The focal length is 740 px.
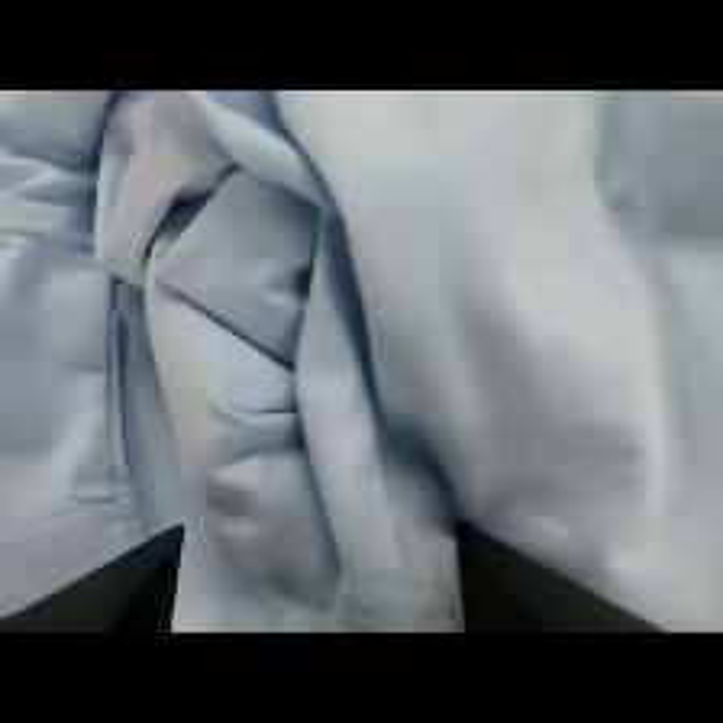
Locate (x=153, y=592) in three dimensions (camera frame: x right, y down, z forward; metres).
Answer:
(-0.036, 0.043, 0.168)

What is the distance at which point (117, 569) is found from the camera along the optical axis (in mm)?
161

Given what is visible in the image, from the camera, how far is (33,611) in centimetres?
13.9

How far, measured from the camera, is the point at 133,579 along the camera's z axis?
0.157 metres

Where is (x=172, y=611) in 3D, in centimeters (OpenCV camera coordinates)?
(-3.5, 5.3, 18.6)

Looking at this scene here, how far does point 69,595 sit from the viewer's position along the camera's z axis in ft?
0.480

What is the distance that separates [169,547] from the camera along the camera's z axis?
0.180 m

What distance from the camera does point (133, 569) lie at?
162 millimetres

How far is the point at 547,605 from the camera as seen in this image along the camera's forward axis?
0.476ft

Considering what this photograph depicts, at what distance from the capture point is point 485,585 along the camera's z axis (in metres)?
0.173

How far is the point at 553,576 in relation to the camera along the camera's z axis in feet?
0.519
